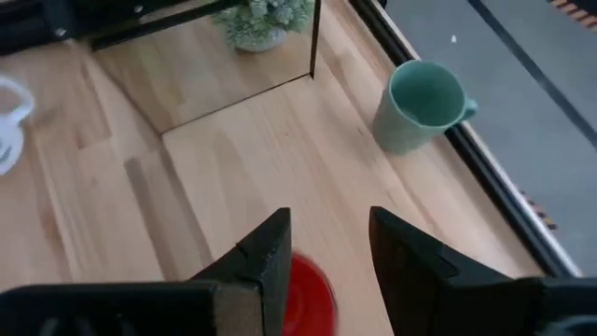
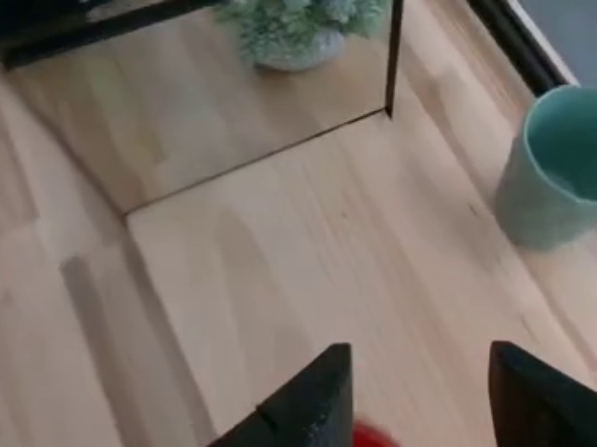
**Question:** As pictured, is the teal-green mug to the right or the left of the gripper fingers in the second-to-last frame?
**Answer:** right

